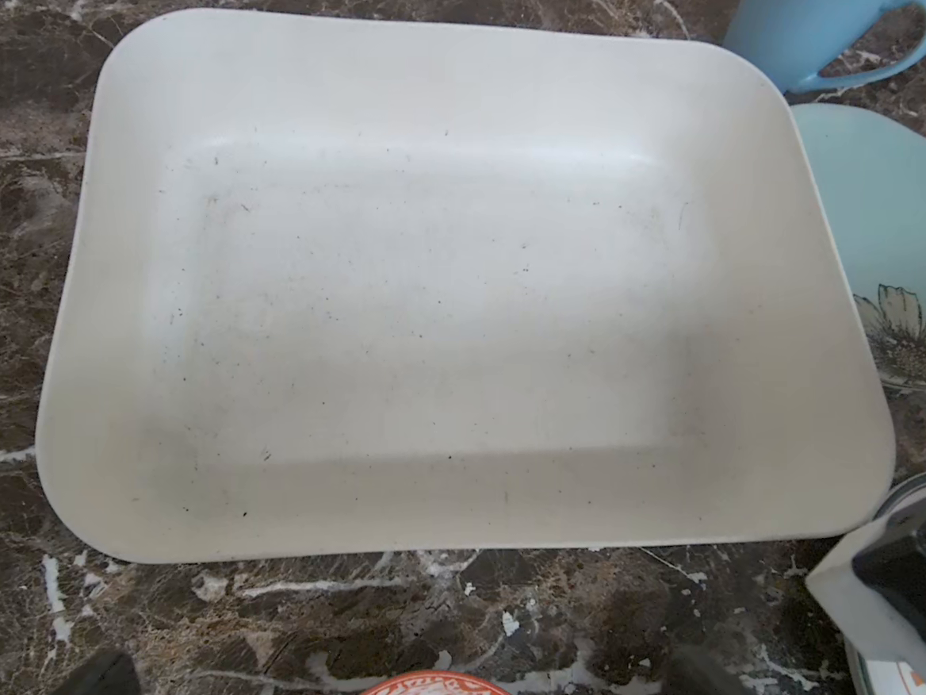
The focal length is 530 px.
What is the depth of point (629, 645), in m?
0.273
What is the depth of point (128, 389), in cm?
28.5
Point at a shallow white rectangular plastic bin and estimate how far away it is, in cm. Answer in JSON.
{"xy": [465, 276], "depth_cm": 32.6}
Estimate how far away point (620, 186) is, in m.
0.360
